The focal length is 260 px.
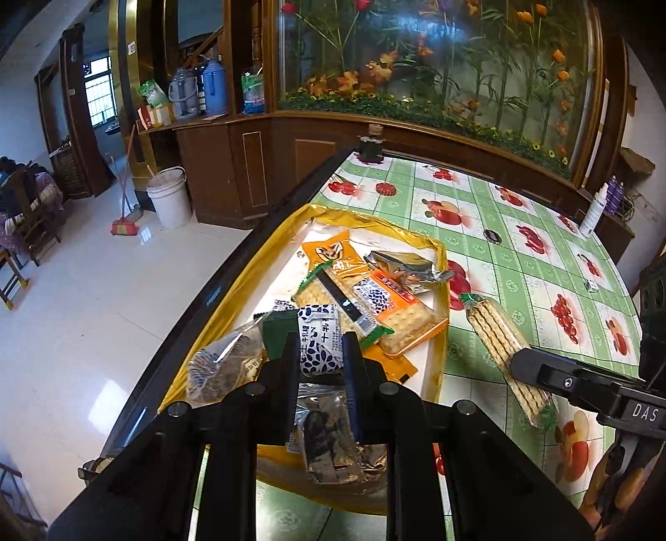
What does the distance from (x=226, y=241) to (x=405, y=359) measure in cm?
149.8

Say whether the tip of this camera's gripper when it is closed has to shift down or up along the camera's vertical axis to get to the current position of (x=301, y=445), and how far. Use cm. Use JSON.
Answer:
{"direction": "down", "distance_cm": 8.3}

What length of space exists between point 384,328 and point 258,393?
13.0cm

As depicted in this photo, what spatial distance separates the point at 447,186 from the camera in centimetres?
49.6

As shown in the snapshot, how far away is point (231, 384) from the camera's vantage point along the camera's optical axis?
15.7 centimetres

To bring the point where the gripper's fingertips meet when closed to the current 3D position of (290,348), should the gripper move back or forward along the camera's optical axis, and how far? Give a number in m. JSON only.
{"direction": "back", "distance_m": 0.028}

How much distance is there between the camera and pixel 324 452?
0.132m

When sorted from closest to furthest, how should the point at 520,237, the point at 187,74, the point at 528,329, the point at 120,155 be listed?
the point at 528,329 → the point at 520,237 → the point at 187,74 → the point at 120,155

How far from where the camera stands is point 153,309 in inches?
45.06

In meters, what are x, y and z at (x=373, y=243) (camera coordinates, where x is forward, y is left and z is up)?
(0.325, -0.068, 0.038)

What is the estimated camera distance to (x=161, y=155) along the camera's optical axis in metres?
1.504

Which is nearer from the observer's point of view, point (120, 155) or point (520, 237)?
point (520, 237)

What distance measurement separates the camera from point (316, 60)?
0.980 m

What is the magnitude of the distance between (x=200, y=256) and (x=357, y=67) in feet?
4.451

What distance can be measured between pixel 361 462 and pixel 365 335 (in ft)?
0.303

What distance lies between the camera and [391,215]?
0.392 meters

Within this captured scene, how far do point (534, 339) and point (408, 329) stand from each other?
0.195m

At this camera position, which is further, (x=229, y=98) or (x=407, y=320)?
(x=229, y=98)

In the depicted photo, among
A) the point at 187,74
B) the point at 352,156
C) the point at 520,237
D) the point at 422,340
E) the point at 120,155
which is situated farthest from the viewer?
the point at 120,155

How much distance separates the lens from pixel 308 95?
111.3cm

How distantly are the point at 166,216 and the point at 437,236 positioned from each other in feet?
5.827

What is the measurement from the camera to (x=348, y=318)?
0.646 ft

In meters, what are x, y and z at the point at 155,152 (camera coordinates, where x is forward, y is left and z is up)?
(1.447, 1.217, 0.890)

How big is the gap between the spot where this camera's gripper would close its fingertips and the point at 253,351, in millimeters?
77

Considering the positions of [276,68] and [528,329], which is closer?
[528,329]

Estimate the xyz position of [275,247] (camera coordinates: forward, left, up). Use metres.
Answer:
(0.269, 0.048, 0.027)

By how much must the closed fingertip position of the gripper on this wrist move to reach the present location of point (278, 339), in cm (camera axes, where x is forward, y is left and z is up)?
(6.7, 3.3, -1.8)
